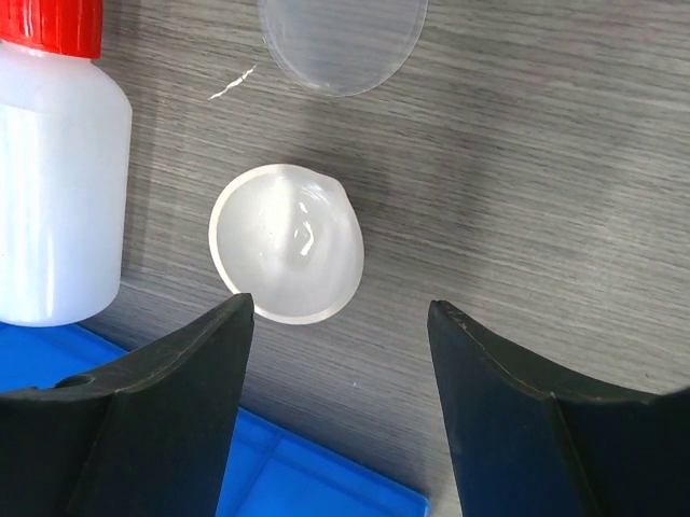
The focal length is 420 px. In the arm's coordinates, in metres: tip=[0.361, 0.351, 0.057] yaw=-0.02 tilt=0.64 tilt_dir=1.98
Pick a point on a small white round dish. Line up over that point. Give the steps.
Small white round dish: pixel (286, 243)
Where the gripper would land: (351, 292)
Error right in the picture ≈ -0.029 m
Error up in the picture ≈ 0.015 m
Picture right, in the arm's axes = (cos(yaw), sin(yaw)) = (cos(-0.02), sin(-0.02)) = (1.000, -0.020)
Picture up, in the arm's axes = (-sin(yaw), cos(yaw)) = (0.020, 1.000)
Move = error right · picture right + error up · picture up = -0.029 · (1.000, -0.020) + 0.015 · (0.020, 1.000) = (-0.029, 0.016) m
Goal = tip + move = (0.361, 0.351) + (-0.029, 0.016) = (0.332, 0.367) m
Length of the move = √((-0.029)² + 0.016²) = 0.033 m
Already lined up (within 0.02 m)? 0.033 ≥ 0.02, so no
